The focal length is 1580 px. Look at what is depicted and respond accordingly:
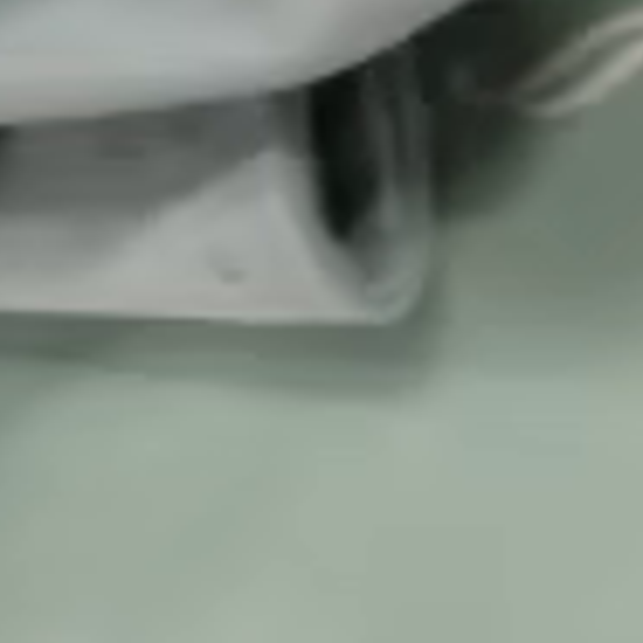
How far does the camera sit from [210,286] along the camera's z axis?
232mm

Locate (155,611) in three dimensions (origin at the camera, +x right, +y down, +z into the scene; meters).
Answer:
(-0.028, 0.049, 0.264)

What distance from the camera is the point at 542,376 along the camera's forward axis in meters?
0.212

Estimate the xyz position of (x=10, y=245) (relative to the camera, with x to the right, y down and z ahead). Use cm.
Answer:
(-5.0, -1.2, 25.3)

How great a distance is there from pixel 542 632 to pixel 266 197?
0.073 metres

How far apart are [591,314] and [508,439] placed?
2.2 centimetres

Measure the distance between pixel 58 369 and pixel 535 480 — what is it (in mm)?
83

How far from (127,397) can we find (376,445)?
0.045 m

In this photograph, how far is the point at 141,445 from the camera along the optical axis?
253mm

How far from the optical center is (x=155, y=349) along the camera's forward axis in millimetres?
246

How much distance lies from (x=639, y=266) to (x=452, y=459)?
0.040 meters

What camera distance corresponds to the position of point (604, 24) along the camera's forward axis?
193 mm

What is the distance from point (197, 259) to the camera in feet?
0.762

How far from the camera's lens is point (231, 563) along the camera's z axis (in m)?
0.251

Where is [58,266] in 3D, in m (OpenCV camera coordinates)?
(-0.041, -0.009, 0.248)

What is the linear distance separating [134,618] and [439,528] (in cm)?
6.6

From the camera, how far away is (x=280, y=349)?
233mm

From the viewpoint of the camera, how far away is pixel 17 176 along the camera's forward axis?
248 millimetres
